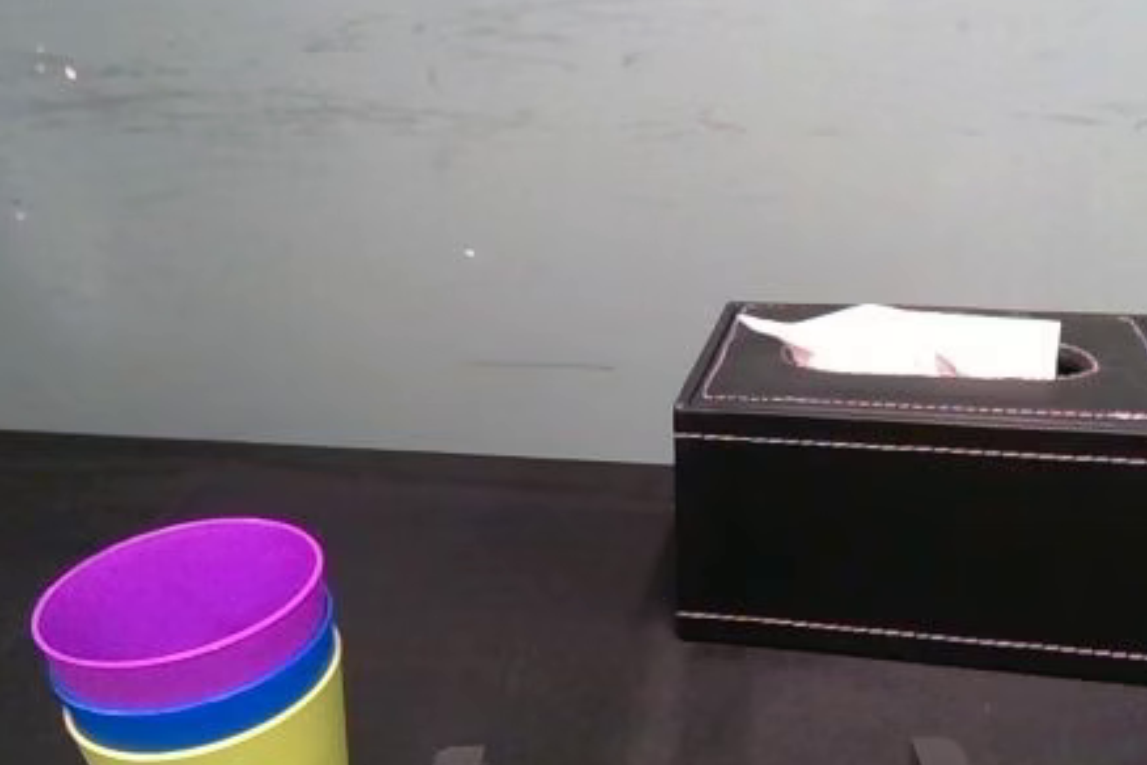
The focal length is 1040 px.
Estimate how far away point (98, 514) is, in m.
0.503
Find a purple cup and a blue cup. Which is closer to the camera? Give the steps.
Purple cup: pixel (182, 614), depth ≈ 26.4 cm
Blue cup: pixel (197, 724), depth ≈ 21.8 cm
Compare the depths: 21.8 < 26.4
Closer: blue cup
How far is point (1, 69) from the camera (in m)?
0.810
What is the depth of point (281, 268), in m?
0.826
